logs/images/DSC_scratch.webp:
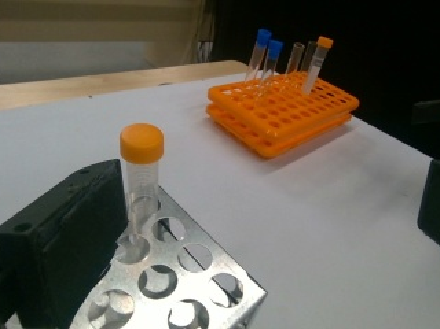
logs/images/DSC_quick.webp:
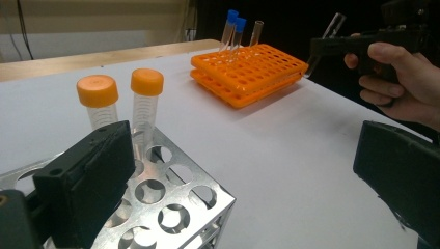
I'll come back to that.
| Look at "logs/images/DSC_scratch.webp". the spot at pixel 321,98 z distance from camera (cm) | 45.5 |
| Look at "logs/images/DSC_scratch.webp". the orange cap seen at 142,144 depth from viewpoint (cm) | 14.4 |
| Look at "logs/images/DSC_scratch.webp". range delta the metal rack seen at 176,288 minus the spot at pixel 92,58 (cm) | -179.6 |
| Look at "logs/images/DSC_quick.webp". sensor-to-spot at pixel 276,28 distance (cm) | 118.5 |
